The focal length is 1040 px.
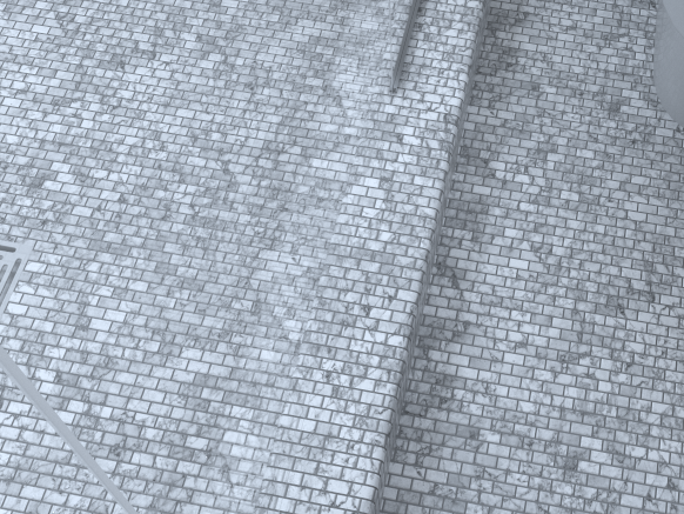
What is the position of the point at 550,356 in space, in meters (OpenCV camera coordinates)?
(0.31, 0.15, 1.53)

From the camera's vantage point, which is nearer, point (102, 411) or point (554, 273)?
point (554, 273)

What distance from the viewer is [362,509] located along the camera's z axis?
134cm

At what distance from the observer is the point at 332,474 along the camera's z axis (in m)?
1.36

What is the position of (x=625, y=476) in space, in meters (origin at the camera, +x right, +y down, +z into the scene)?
(0.39, 0.30, 1.44)

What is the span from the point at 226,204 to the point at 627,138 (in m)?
0.69

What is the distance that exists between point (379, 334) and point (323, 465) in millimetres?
194

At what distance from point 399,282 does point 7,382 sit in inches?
34.7

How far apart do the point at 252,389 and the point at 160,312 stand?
0.21 meters

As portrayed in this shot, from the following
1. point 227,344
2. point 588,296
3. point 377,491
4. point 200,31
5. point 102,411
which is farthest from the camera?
point 200,31

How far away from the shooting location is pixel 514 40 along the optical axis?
6.00 ft

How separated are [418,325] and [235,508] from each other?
451 millimetres

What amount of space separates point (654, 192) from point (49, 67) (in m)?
1.25

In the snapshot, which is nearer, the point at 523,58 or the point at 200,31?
the point at 523,58

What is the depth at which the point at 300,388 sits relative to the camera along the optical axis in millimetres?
1839

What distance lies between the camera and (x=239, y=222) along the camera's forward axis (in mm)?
1771

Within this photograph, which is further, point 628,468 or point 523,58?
point 523,58

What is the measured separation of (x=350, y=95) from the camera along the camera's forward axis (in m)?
2.02

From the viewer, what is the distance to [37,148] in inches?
83.5

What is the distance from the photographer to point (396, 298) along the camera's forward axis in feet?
4.85

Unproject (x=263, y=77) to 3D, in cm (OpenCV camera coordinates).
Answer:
(-14, -32, 188)

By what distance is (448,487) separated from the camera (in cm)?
145

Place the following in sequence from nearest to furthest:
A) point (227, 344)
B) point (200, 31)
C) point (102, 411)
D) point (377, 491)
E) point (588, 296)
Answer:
point (377, 491)
point (588, 296)
point (227, 344)
point (102, 411)
point (200, 31)
